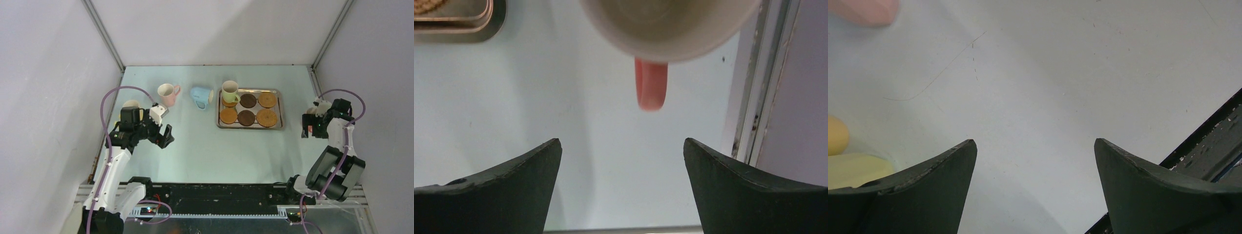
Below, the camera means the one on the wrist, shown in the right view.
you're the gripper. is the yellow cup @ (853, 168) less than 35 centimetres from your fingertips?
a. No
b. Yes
b

